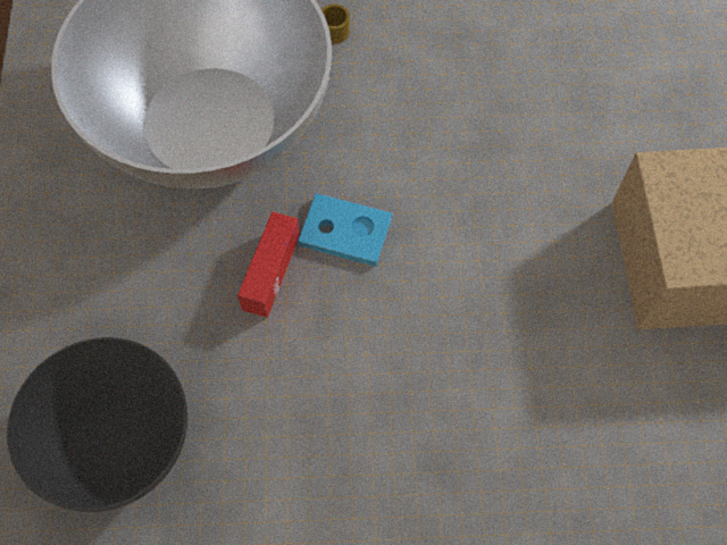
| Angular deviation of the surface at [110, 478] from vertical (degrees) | 90 |
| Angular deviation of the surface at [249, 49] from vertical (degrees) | 39 |
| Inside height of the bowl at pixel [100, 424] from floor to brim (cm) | 5.6 |
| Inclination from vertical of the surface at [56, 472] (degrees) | 37 |
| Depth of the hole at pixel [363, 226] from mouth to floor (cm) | 0.4 |
